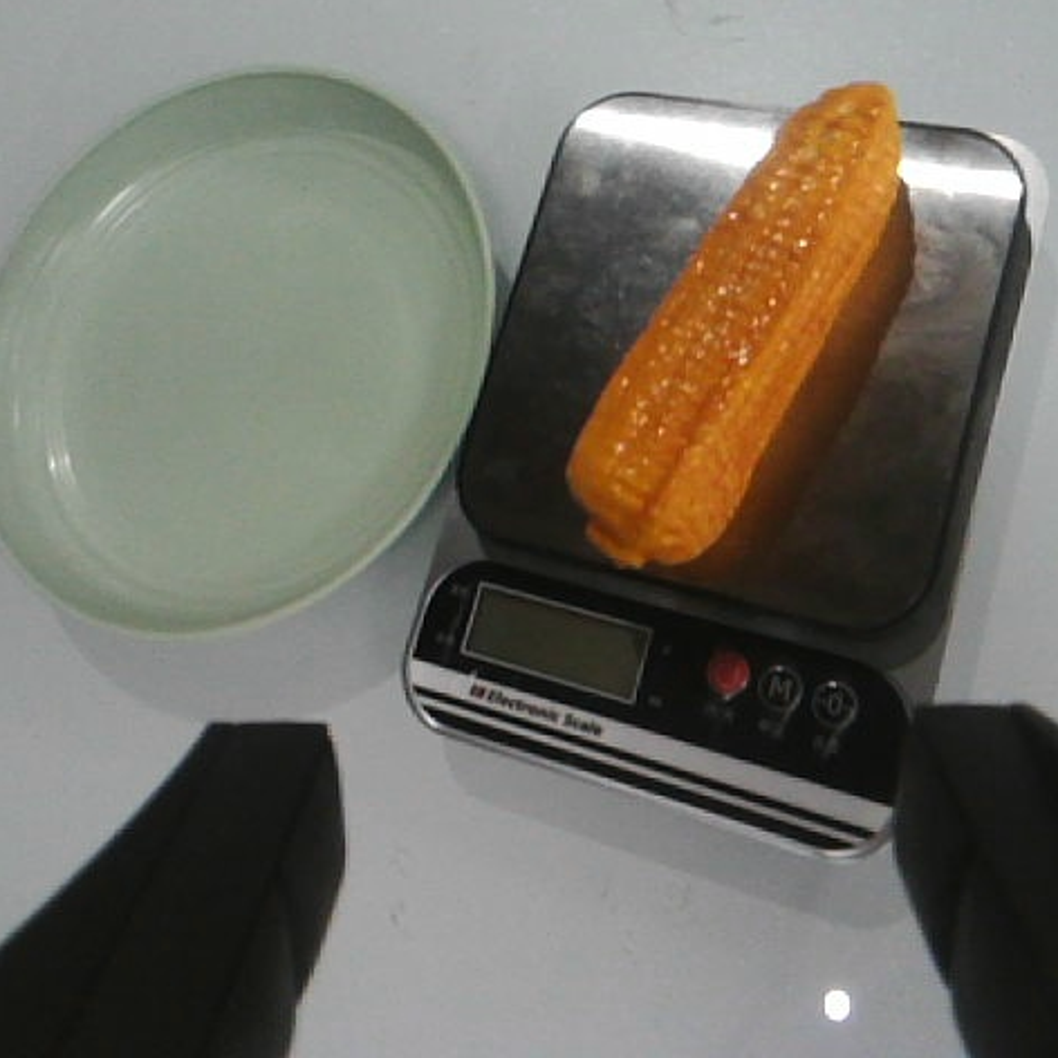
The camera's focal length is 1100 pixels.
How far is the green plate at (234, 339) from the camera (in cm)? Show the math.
Real span ~ 19.7 cm
Edge pixels: (99, 616), (364, 87)
Span in the image = sqrt((364 - 99)**2 + (616 - 87)**2) = 592 px
Depth = focal length * real span / span in the image = 1100 * 19.7 / 592 = 36.6 cm
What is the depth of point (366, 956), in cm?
33.9
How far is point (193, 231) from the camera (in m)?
0.407
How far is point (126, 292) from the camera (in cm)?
40.9
